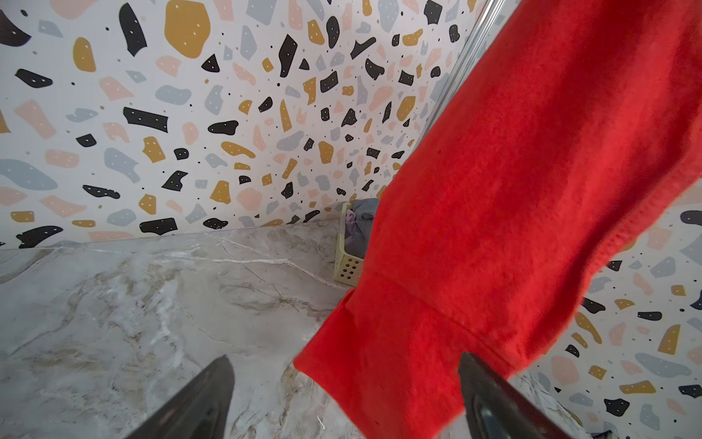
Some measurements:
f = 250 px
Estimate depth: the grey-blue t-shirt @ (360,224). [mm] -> Approximately 549 millimeters.
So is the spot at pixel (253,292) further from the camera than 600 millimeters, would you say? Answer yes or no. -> No
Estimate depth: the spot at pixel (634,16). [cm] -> Around 10.4 centimeters.
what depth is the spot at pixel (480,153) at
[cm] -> Roughly 14.1 centimeters from the viewpoint.
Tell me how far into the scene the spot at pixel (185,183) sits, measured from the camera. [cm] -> The spot at pixel (185,183) sits about 45.9 centimeters away.
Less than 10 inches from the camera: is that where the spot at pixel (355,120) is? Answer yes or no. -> No
